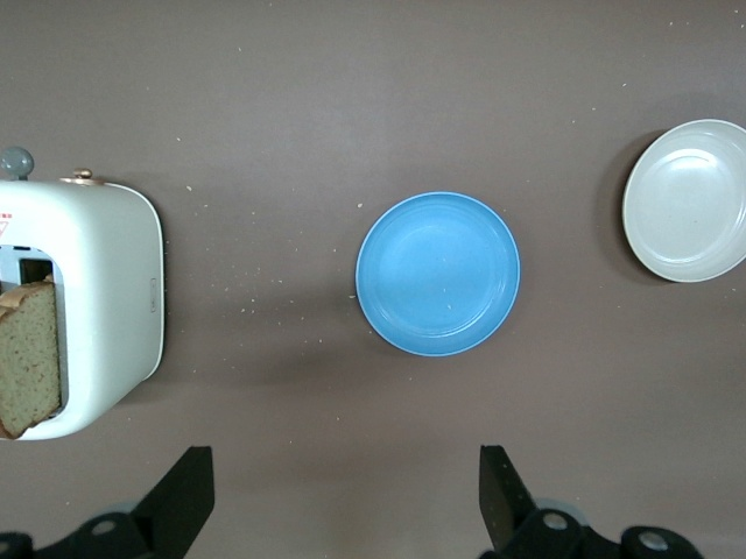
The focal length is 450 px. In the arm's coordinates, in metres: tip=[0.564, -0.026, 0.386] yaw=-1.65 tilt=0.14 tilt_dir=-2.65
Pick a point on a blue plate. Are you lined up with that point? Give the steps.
Blue plate: pixel (438, 264)
Spot straight below the gripper: (343, 269)
Gap right in the picture ≈ 0.117 m
Gap up in the picture ≈ 0.003 m
Picture right, in the arm's axes = (cos(yaw), sin(yaw)) = (cos(-1.65), sin(-1.65)) = (-0.079, -0.997)
Picture up, in the arm's axes = (-sin(yaw), cos(yaw)) = (0.997, -0.079)
Move = gap right · picture right + gap up · picture up = 0.117 · (-0.079, -0.997) + 0.003 · (0.997, -0.079) = (-0.006, -0.117) m
Target = tip + move = (0.564, -0.026) + (-0.006, -0.117) = (0.558, -0.143) m
Distance to move = √((-0.006)² + (-0.117)²) = 0.117 m
Lined up (within 0.02 m)? 0.117 ≥ 0.02, so no
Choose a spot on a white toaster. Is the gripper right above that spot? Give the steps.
White toaster: pixel (84, 230)
Spot straight below the gripper: (343, 269)
Gap right in the picture ≈ -0.210 m
Gap up in the picture ≈ 0.069 m
Picture right, in the arm's axes = (cos(yaw), sin(yaw)) = (cos(-1.65), sin(-1.65)) = (-0.079, -0.997)
Picture up, in the arm's axes = (-sin(yaw), cos(yaw)) = (0.997, -0.079)
Move = gap right · picture right + gap up · picture up = -0.210 · (-0.079, -0.997) + 0.069 · (0.997, -0.079) = (0.085, 0.204) m
Target = tip + move = (0.564, -0.026) + (0.085, 0.204) = (0.649, 0.178) m
Distance to move = √(0.085² + 0.204²) = 0.221 m
Lined up (within 0.02 m)? 0.221 ≥ 0.02, so no
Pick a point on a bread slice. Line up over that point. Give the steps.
Bread slice: pixel (29, 355)
Spot straight below the gripper: (343, 269)
Gap right in the picture ≈ -0.244 m
Gap up in the picture ≈ -0.024 m
Picture right, in the arm's axes = (cos(yaw), sin(yaw)) = (cos(-1.65), sin(-1.65)) = (-0.079, -0.997)
Picture up, in the arm's axes = (-sin(yaw), cos(yaw)) = (0.997, -0.079)
Move = gap right · picture right + gap up · picture up = -0.244 · (-0.079, -0.997) + (-0.024) · (0.997, -0.079) = (-0.005, 0.245) m
Target = tip + move = (0.564, -0.026) + (-0.005, 0.245) = (0.559, 0.219) m
Distance to move = √((-0.005)² + 0.245²) = 0.245 m
Lined up before the move (within 0.02 m)? 0.245 ≥ 0.02, so no
